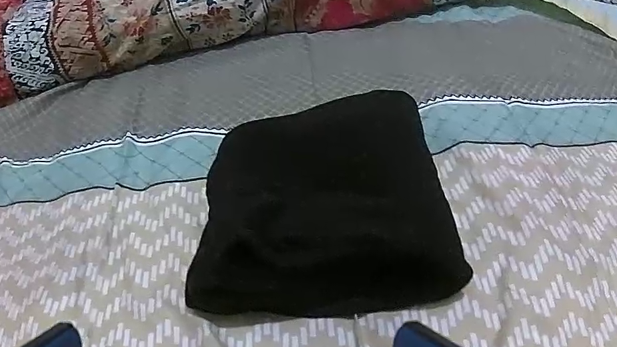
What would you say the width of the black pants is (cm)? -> 18.7 centimetres
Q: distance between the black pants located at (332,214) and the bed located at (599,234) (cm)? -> 24.2 centimetres
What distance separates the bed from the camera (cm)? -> 34.6 centimetres
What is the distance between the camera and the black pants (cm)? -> 34.5 centimetres
